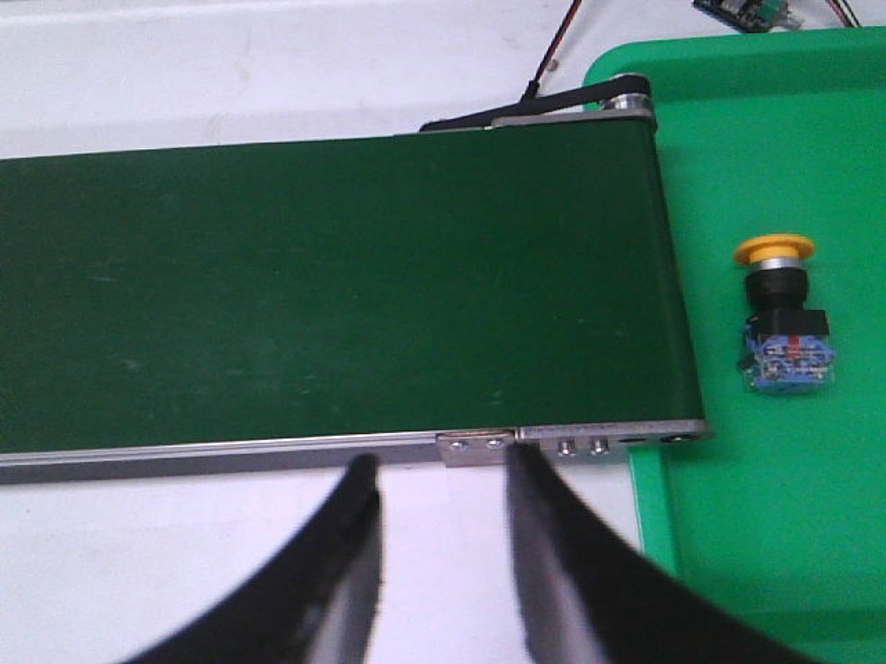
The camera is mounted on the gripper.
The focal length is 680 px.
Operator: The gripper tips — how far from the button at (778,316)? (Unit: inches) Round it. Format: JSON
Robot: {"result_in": 11}
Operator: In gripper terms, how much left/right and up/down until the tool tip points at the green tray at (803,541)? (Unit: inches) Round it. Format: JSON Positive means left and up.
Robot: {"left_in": -6, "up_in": -5}
